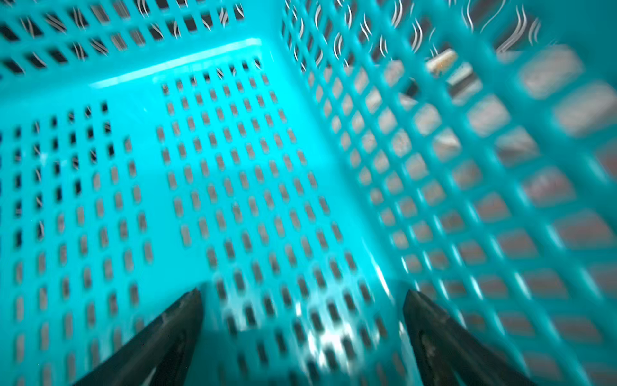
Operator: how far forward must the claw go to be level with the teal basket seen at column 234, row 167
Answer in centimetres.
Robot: 6.2 centimeters
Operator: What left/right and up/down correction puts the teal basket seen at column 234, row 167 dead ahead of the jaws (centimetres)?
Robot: Left: 4.4 centimeters / up: 3.5 centimeters
